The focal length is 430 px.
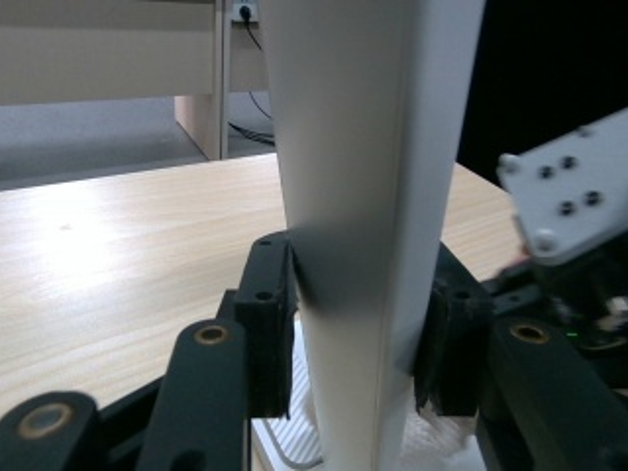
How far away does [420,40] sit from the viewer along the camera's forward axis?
0.05 metres

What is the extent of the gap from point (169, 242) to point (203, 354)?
34.5 centimetres

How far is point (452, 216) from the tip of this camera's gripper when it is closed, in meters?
0.41

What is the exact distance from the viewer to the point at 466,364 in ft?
0.26

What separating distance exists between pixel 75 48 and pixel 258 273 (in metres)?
1.60

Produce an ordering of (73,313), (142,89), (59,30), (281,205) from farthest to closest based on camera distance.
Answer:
1. (142,89)
2. (59,30)
3. (281,205)
4. (73,313)

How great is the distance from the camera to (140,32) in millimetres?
1423

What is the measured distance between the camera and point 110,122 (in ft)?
6.90

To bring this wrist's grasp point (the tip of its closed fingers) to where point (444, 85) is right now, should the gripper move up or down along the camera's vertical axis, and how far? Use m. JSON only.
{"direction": "up", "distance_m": 0.027}

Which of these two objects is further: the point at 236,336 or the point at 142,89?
the point at 142,89

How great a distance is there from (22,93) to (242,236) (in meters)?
1.37

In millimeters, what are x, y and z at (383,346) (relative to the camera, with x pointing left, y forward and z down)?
(-13, 79, 21)

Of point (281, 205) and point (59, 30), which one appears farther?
point (59, 30)

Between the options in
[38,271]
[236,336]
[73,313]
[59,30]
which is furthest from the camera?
[59,30]

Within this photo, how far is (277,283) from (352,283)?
0.01 m

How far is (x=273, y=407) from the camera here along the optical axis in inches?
3.25

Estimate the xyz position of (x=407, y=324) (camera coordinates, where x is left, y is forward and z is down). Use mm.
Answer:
(-17, 77, 16)

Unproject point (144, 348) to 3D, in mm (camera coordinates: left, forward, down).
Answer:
(118, 293, 78)

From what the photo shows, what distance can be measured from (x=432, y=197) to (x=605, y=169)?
95 millimetres

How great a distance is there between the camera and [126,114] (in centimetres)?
219.9

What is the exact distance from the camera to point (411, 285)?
0.235 feet

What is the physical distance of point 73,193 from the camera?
0.43 metres

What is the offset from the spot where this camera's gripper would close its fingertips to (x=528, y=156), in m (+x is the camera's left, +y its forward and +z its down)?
(-0.068, 0.037, -0.036)

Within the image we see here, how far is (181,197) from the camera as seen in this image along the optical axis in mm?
456

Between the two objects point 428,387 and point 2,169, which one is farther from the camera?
point 2,169

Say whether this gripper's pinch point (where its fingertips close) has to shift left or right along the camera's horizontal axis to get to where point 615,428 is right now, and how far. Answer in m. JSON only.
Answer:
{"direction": "right", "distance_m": 0.027}

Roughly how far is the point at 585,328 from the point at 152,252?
33.1cm
